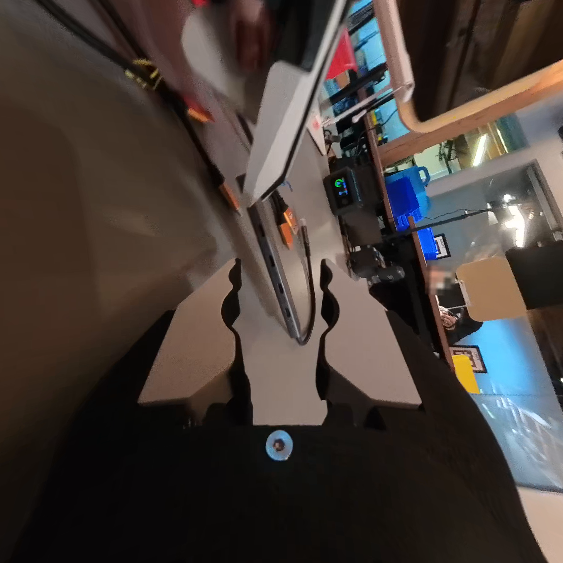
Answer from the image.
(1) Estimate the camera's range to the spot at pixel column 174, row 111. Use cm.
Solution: About 15.1cm.
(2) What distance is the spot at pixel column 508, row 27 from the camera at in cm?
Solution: About 35.8cm.
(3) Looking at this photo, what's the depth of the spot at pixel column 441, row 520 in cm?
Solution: About 4.0cm.
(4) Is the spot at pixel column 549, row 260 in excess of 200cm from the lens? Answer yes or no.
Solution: No.
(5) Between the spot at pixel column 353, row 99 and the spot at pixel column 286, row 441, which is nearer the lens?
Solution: The spot at pixel column 286, row 441.
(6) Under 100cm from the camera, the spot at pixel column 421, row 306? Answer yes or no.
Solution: No.
